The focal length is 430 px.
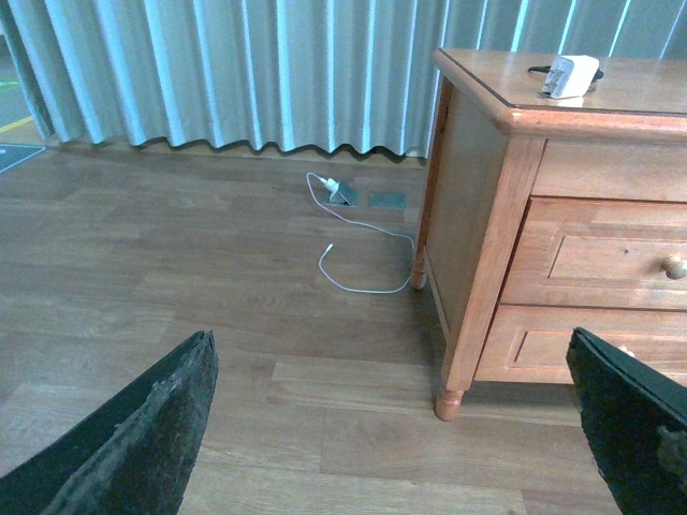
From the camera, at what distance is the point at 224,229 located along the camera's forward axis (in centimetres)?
121.6

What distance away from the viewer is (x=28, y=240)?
112.8 cm

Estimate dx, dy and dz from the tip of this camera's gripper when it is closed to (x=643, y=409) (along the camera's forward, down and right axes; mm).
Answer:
(-26, 5, 44)

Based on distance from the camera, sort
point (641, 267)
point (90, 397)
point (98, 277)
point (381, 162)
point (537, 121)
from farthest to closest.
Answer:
point (381, 162), point (98, 277), point (90, 397), point (641, 267), point (537, 121)

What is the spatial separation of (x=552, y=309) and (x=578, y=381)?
0.504m

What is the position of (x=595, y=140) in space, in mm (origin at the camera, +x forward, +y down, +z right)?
(414, -120, 245)

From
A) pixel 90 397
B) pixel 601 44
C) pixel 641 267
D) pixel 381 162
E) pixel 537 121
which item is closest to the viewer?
pixel 537 121

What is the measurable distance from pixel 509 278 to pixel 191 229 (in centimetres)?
94.0

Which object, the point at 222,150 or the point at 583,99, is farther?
the point at 222,150

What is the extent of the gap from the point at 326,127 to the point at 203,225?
659 mm

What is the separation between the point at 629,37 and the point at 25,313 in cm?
181.9

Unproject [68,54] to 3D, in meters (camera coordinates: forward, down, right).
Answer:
(1.468, -0.725, -0.953)

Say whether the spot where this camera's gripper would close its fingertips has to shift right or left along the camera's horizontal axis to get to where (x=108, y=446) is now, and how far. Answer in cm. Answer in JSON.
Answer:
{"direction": "left", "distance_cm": 4.5}

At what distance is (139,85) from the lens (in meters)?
1.554

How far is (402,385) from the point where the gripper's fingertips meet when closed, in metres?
0.710

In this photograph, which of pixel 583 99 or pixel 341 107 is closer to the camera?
pixel 583 99

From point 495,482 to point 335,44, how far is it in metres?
1.388

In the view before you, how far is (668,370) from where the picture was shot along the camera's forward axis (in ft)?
1.994

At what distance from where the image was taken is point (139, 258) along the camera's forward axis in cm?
108.2

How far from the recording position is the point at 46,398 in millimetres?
729

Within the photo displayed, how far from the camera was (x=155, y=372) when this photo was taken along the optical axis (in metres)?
0.079

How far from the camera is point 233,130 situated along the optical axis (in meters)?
1.655

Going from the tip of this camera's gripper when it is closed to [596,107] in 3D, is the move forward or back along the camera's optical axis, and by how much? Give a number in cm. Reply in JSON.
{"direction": "forward", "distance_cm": 30.6}

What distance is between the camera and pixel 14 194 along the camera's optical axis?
135.5cm

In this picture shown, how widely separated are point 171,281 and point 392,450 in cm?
64.2

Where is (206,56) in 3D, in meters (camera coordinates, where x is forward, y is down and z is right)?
(1.472, -0.717, -0.474)

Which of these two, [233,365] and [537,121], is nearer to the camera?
[537,121]
